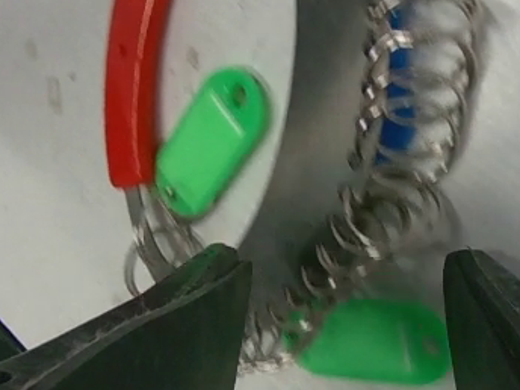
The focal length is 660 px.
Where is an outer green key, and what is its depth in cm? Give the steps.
Position in the image: (374, 342)
Edges: (372, 381), (379, 299)
Size in pixels = sqrt((379 - 372)^2 + (381 - 299)^2) = 82 px
Actual size: about 2.2 cm
Depth = focal length * actual size / size in pixels = 660 * 2.2 / 82 = 17.7 cm
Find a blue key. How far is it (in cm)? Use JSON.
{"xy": [396, 136], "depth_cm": 14.8}
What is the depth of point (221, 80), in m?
0.17
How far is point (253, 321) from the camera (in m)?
0.18
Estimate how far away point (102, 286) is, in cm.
22.4
